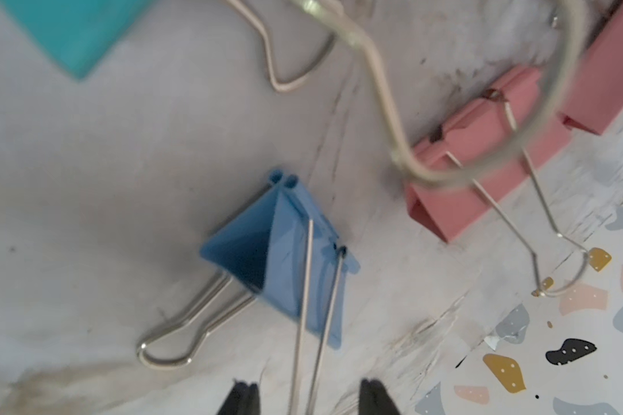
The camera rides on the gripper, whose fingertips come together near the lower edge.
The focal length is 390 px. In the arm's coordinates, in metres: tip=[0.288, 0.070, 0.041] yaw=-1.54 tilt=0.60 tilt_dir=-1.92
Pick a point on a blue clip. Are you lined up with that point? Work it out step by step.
Blue clip: pixel (279, 255)
Where the gripper would land if lowered vertically: (257, 303)
Error right in the image: about 0.002 m
Error up in the image: about 0.032 m
Image right, in the arm's axes = (cos(yaw), sin(yaw)) = (cos(-1.54), sin(-1.54)) = (0.031, -1.000)
Image up, in the arm's axes = (-sin(yaw), cos(yaw)) = (1.000, 0.031)
Move = error right * image right + error up * image up = 0.002 * (0.031, -1.000) + 0.032 * (1.000, 0.031) = (0.032, -0.001) m
Target = tip + move = (0.288, 0.070) + (0.032, -0.001) = (0.320, 0.069) m
Distance to move = sqrt(0.032^2 + (-0.001)^2) = 0.032 m
Lined up (within 0.02 m)? 0.032 >= 0.02, so no
